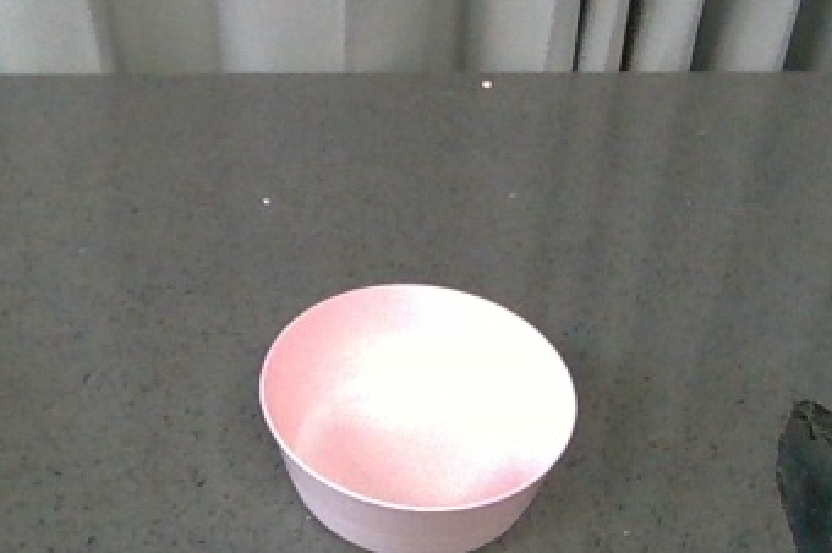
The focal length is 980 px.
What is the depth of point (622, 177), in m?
0.60
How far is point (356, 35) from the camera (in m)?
0.71
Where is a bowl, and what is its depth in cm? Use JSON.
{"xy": [417, 404], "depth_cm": 43.3}
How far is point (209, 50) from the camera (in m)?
0.74
